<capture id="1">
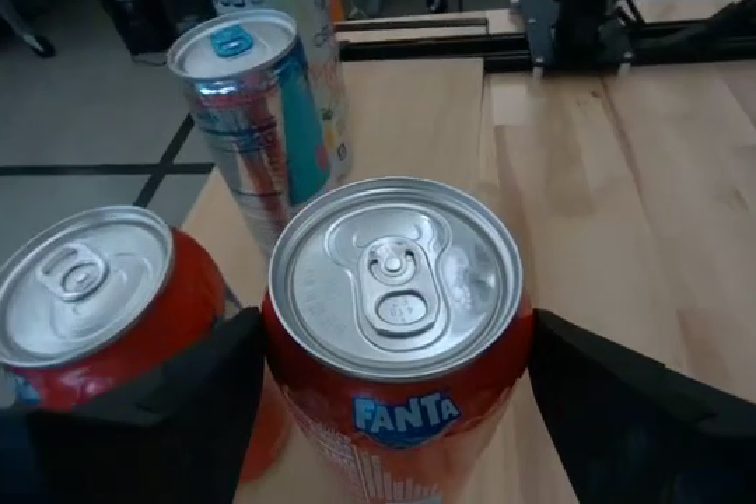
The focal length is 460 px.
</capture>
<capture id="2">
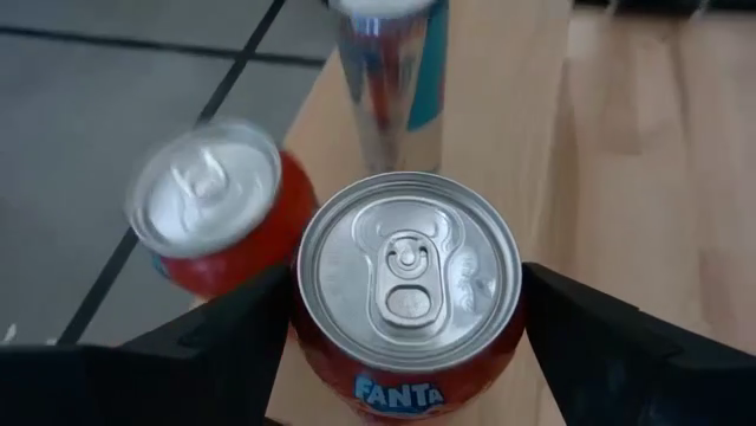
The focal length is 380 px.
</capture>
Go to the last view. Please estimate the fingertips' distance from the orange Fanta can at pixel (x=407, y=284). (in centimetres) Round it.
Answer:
2 centimeters
